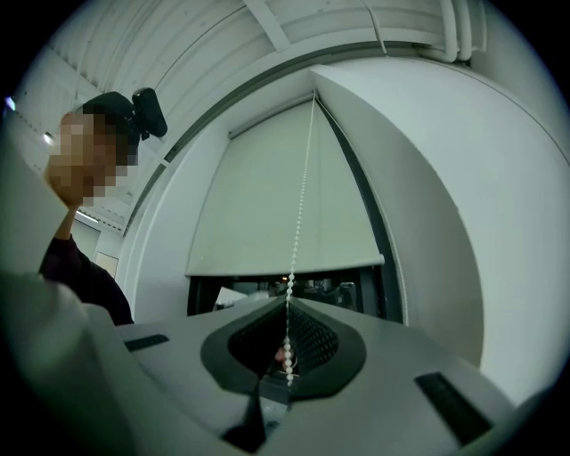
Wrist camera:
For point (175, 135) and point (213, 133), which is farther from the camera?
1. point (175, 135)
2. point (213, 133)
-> 1
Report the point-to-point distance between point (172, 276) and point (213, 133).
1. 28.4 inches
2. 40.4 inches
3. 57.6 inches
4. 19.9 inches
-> 2
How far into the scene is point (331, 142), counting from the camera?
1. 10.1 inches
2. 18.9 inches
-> 2
